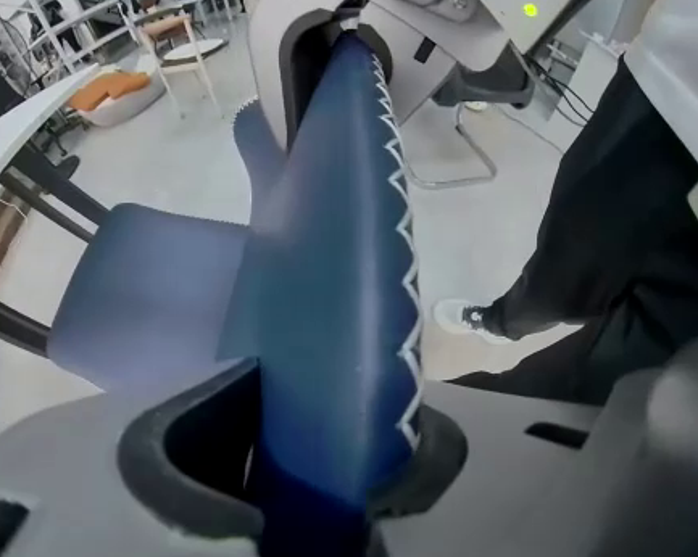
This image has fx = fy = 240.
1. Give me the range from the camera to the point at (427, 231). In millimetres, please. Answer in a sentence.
From the viewpoint of this photo, the point at (427, 231) is 1027 mm away.
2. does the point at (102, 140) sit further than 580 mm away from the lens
yes
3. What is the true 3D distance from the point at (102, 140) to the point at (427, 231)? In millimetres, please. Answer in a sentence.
The point at (102, 140) and the point at (427, 231) are 2439 mm apart.
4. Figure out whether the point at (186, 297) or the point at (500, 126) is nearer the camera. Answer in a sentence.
In the comparison between the point at (500, 126) and the point at (186, 297), the closer to the camera is the point at (186, 297).
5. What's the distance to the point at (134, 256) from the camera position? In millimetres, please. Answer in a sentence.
The camera depth at the point at (134, 256) is 349 mm.
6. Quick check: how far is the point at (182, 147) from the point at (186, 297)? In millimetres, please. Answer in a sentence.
The vector from the point at (182, 147) to the point at (186, 297) has a length of 1336 mm.
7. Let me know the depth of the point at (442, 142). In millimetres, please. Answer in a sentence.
The depth of the point at (442, 142) is 1253 mm.
